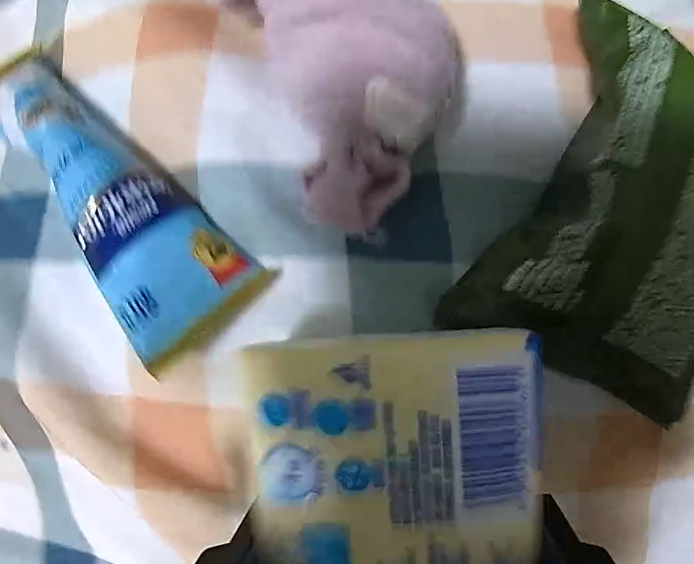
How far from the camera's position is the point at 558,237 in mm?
91

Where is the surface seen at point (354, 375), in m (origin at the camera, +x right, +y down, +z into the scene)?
(0.001, 0.016, 0.076)

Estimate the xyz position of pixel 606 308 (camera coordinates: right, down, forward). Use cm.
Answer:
(5.6, 0.4, 8.9)

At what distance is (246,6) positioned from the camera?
0.105m

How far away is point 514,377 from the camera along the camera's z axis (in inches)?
2.88

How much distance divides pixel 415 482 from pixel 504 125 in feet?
0.257

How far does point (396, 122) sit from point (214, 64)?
0.049 m

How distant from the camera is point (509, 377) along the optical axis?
7.3 centimetres

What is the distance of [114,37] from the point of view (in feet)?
0.352

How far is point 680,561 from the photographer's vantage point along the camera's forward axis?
0.084 meters

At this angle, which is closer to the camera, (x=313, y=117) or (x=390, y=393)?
(x=390, y=393)

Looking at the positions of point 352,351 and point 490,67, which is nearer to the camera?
point 352,351

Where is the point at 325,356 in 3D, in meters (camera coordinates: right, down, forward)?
(-0.004, 0.013, 0.078)

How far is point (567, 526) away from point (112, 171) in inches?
5.08

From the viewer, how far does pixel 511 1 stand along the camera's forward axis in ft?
0.319

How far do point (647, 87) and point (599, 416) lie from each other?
0.085 metres

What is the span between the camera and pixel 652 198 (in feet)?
0.293

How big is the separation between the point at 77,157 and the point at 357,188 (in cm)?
7.2

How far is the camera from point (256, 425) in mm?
79

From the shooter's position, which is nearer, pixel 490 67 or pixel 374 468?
pixel 374 468

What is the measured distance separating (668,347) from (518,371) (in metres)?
0.047
